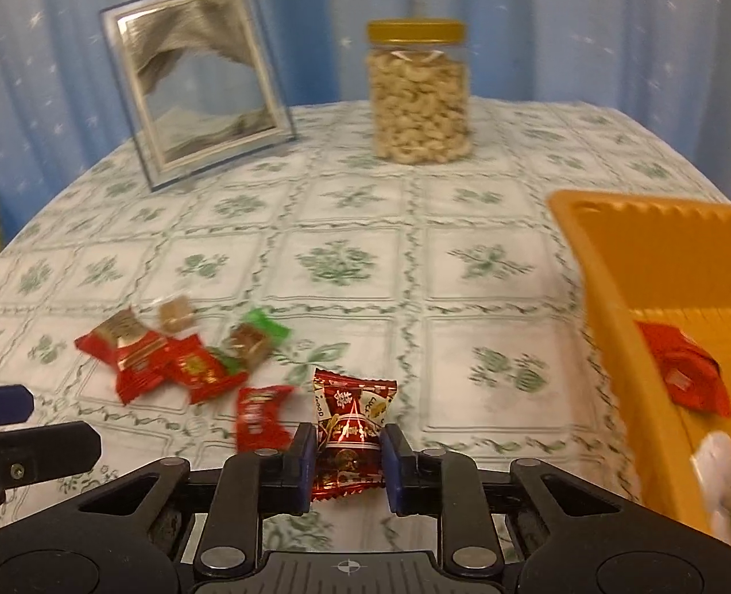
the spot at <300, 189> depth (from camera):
36.9cm
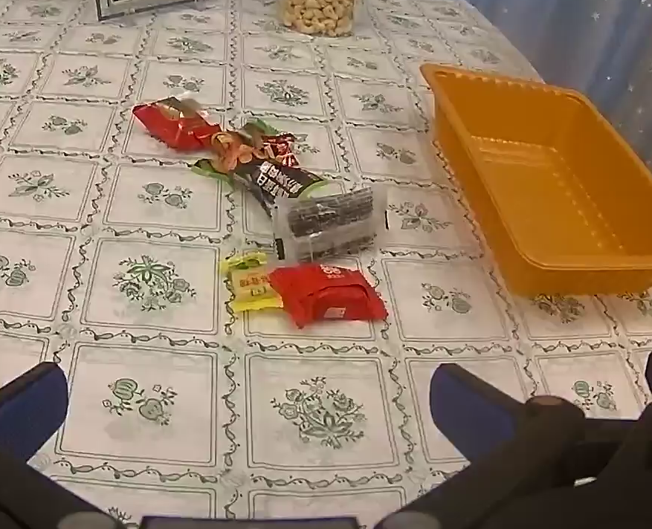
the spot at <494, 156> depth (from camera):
54.7cm
